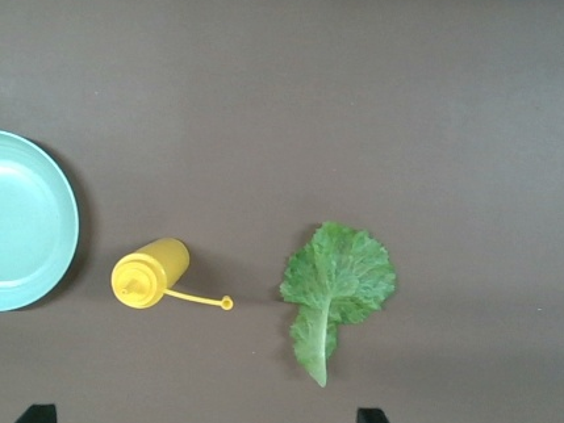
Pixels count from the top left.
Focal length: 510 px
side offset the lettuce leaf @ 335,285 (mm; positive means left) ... -112
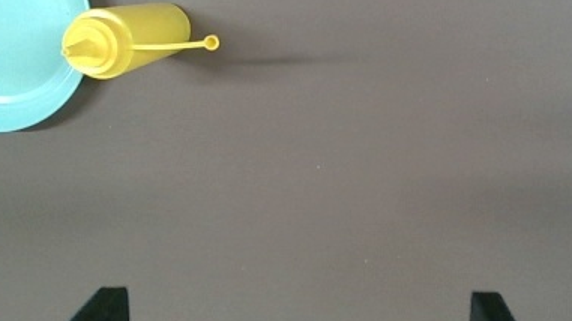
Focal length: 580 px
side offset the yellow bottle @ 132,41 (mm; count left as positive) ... 131
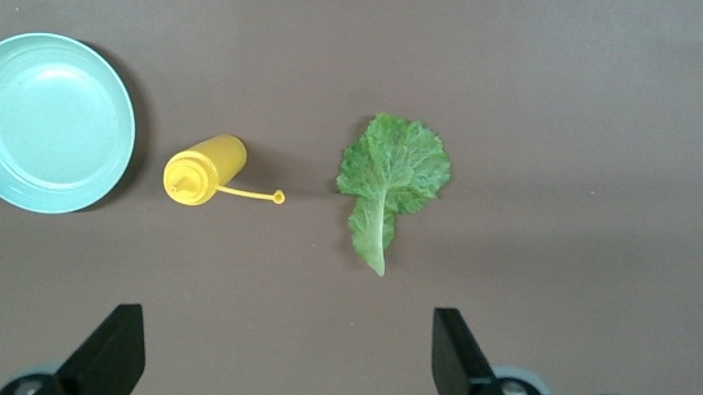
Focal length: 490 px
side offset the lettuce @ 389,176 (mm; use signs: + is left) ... -83
